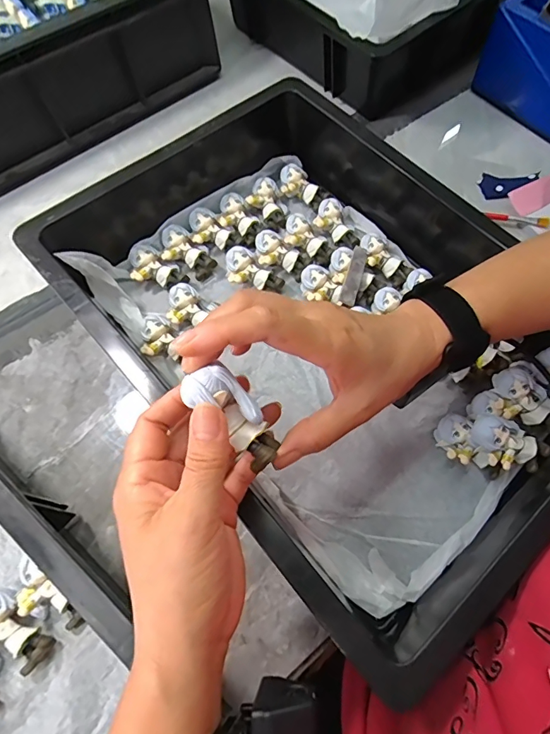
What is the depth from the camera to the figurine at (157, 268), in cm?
40.6
